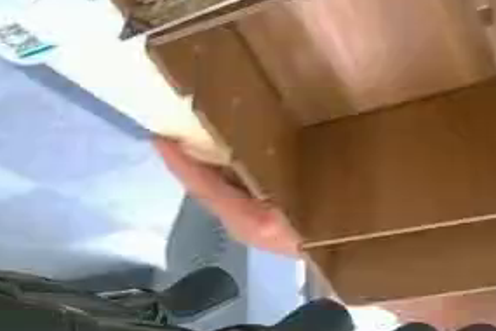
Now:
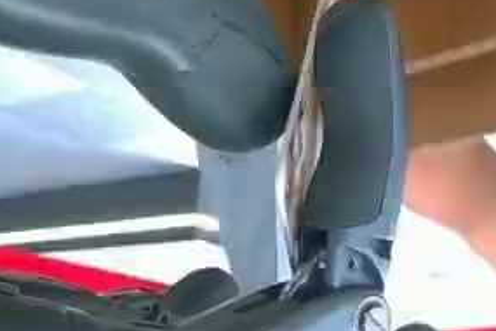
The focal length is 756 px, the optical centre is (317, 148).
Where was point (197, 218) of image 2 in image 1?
hidden
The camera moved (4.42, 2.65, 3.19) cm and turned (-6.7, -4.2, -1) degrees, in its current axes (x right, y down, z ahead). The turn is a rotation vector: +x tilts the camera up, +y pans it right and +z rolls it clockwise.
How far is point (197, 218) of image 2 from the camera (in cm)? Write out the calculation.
Same point in image 1: hidden, so can't triangulate
Depth by eye ~ 376.4 cm
